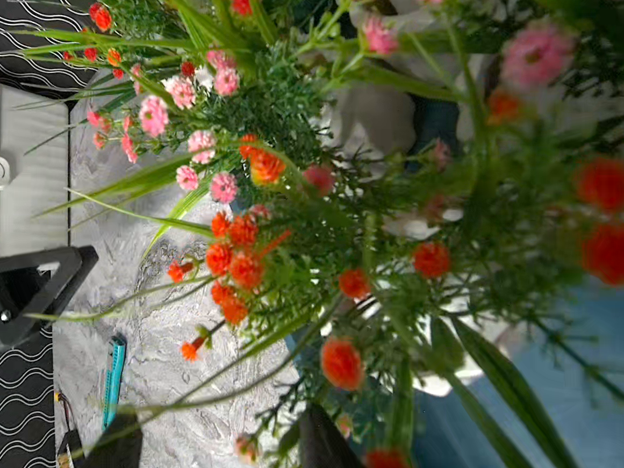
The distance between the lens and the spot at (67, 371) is 57.0 cm.
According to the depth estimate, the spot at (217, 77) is 12.6 cm from the camera.
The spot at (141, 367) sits 43.2 cm from the camera.
